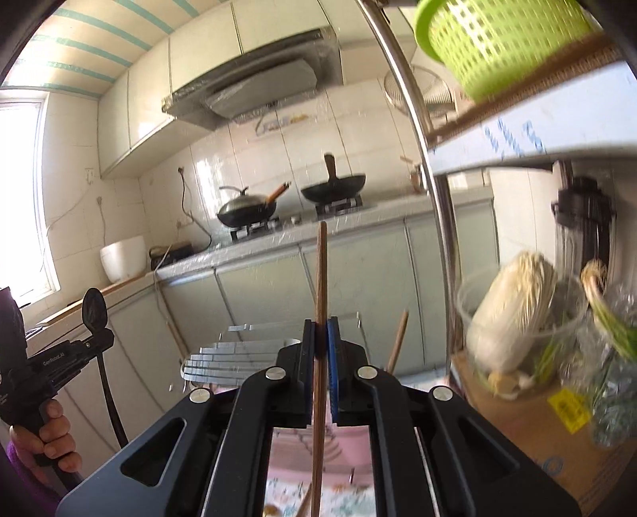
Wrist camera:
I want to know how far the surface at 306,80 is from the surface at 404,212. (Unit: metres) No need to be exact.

Straight line: 0.94 m.

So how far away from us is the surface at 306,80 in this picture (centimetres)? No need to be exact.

It's 107 cm away.

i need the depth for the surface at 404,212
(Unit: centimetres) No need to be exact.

The depth is 81 cm.

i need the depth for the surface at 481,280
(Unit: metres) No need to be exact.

Approximately 0.37 m.

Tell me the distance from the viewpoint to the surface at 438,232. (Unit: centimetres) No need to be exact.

Approximately 39 cm.

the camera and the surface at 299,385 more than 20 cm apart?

No.

